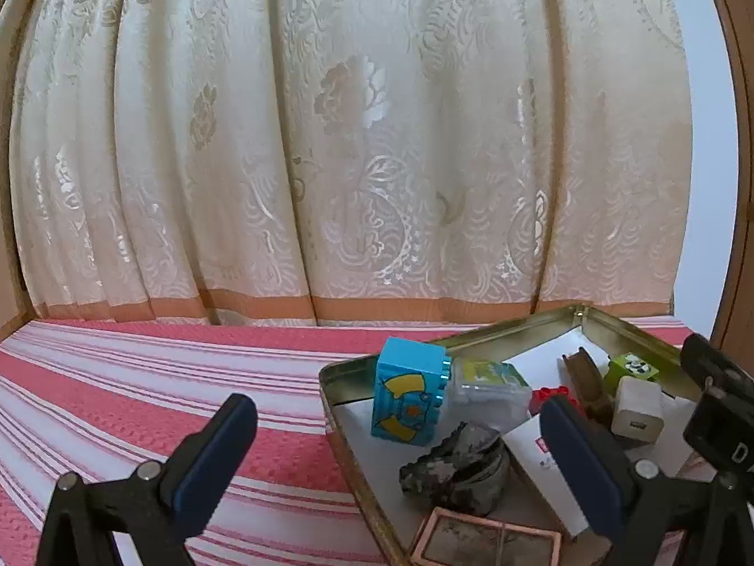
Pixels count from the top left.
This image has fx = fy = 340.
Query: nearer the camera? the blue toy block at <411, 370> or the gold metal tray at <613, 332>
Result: The blue toy block.
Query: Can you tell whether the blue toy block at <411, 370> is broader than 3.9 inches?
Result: No.
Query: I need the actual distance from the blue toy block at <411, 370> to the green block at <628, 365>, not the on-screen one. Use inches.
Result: Roughly 7.8 inches.
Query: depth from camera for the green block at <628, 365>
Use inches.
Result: Roughly 9.5 inches.
